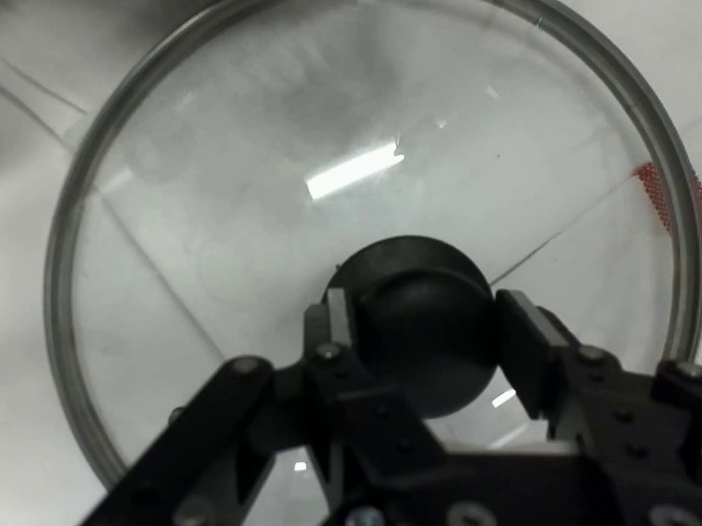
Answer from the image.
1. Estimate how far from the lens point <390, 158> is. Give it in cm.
21.6
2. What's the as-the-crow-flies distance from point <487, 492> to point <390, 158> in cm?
15.7
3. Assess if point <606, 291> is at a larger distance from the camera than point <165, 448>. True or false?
True.
